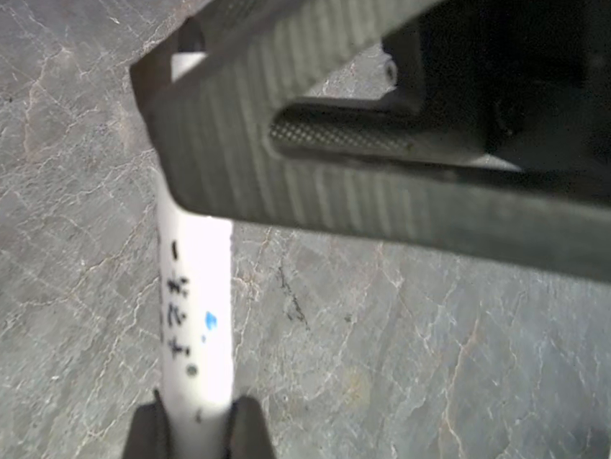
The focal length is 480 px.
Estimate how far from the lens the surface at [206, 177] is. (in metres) Roughly 0.064 metres.
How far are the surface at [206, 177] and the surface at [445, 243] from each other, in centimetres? Roughly 3.1 centimetres.
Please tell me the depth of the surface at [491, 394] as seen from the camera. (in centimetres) Roughly 37.3 centimetres.
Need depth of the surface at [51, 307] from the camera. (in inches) Roughly 7.7 inches.
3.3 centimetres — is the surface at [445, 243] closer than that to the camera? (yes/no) No.
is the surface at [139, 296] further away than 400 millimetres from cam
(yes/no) No.
